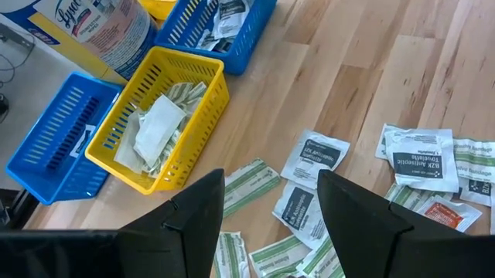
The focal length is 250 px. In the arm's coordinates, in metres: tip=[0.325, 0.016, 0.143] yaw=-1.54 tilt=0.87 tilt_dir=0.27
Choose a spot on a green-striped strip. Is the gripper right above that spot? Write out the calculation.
Green-striped strip: pixel (291, 242)
Spot straight below the gripper: (302, 229)
Offset right in the picture ≈ -0.011 m
Offset up in the picture ≈ -0.011 m
Picture right, in the arm's axes = (cos(yaw), sin(yaw)) = (cos(-1.54), sin(-1.54)) = (0.031, -1.000)
Picture up, in the arm's axes = (-sin(yaw), cos(yaw)) = (1.000, 0.031)
Move = offset right × picture right + offset up × picture up = -0.011 × (0.031, -1.000) + (-0.011) × (1.000, 0.031) = (-0.011, 0.011) m
New position = tip + move = (0.325, 0.016) + (-0.011, 0.011) = (0.314, 0.027) m
Length of the move = √((-0.011)² + 0.011²) = 0.016 m
Lined up (within 0.02 m)? 0.016 < 0.02, so yes
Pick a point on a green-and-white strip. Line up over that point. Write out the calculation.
Green-and-white strip: pixel (255, 178)
Spot straight below the gripper: (302, 229)
Offset right in the picture ≈ -0.041 m
Offset up in the picture ≈ 0.052 m
Picture right, in the arm's axes = (cos(yaw), sin(yaw)) = (cos(-1.54), sin(-1.54)) = (0.031, -1.000)
Picture up, in the arm's axes = (-sin(yaw), cos(yaw)) = (1.000, 0.031)
Move = offset right × picture right + offset up × picture up = -0.041 × (0.031, -1.000) + 0.052 × (1.000, 0.031) = (0.051, 0.043) m
New position = tip + move = (0.325, 0.016) + (0.051, 0.043) = (0.376, 0.059) m
Length of the move = √(0.051² + 0.043²) = 0.067 m
Lined up already (within 0.02 m)? 0.067 ≥ 0.02, so no
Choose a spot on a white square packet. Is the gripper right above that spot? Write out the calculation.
White square packet: pixel (319, 153)
Spot straight below the gripper: (302, 229)
Offset right in the picture ≈ 0.024 m
Offset up in the picture ≈ 0.070 m
Picture right, in the arm's axes = (cos(yaw), sin(yaw)) = (cos(-1.54), sin(-1.54)) = (0.031, -1.000)
Picture up, in the arm's axes = (-sin(yaw), cos(yaw)) = (1.000, 0.031)
Move = offset right × picture right + offset up × picture up = 0.024 × (0.031, -1.000) + 0.070 × (1.000, 0.031) = (0.071, -0.022) m
New position = tip + move = (0.325, 0.016) + (0.071, -0.022) = (0.396, -0.006) m
Length of the move = √(0.071² + (-0.022)²) = 0.074 m
Lined up (within 0.02 m)? 0.074 ≥ 0.02, so no
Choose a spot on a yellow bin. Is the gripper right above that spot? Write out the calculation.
Yellow bin: pixel (168, 66)
Spot straight below the gripper: (302, 229)
Offset right in the picture ≈ -0.144 m
Offset up in the picture ≈ 0.201 m
Picture right, in the arm's axes = (cos(yaw), sin(yaw)) = (cos(-1.54), sin(-1.54)) = (0.031, -1.000)
Picture up, in the arm's axes = (-sin(yaw), cos(yaw)) = (1.000, 0.031)
Move = offset right × picture right + offset up × picture up = -0.144 × (0.031, -1.000) + 0.201 × (1.000, 0.031) = (0.197, 0.150) m
New position = tip + move = (0.325, 0.016) + (0.197, 0.150) = (0.522, 0.166) m
Length of the move = √(0.197² + 0.150²) = 0.248 m
Lined up (within 0.02 m)? 0.248 ≥ 0.02, so no
